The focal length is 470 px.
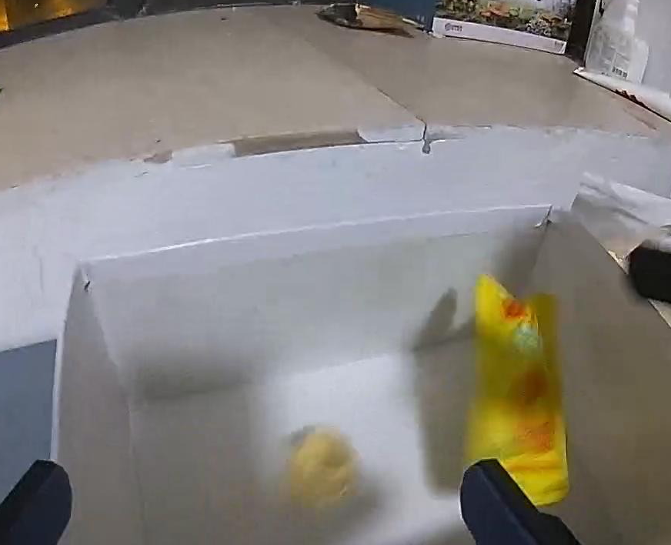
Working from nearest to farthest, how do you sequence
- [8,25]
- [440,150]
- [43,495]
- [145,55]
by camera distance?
[43,495] < [440,150] < [145,55] < [8,25]

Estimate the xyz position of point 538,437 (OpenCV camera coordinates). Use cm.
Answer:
(11.1, 8.4, 22.7)

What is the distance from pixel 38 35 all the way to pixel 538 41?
0.778 metres

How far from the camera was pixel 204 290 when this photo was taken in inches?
8.89

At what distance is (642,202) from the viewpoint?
266 mm

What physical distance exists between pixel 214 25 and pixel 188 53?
5.69 inches

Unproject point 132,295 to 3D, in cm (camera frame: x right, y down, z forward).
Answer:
(-9.7, 1.0, 21.4)

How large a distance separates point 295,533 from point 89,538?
12.1 centimetres

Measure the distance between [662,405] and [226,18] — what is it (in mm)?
643

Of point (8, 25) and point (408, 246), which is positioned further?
point (8, 25)

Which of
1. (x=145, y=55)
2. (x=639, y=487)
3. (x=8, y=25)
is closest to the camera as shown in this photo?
(x=639, y=487)

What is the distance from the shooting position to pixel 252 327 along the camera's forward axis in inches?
9.96

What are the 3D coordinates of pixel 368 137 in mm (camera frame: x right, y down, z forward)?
(23, -91, 309)

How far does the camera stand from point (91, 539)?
0.419ft

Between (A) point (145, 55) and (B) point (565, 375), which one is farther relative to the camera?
(A) point (145, 55)

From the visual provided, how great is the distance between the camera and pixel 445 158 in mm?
345

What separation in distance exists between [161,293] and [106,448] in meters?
0.079

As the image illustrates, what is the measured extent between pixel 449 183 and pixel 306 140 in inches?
5.04

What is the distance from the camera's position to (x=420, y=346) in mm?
316

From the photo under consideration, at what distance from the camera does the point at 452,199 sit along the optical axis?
0.374 meters

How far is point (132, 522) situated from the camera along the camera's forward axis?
19.0 centimetres

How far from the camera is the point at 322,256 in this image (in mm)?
237

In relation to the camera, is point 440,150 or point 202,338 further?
point 440,150
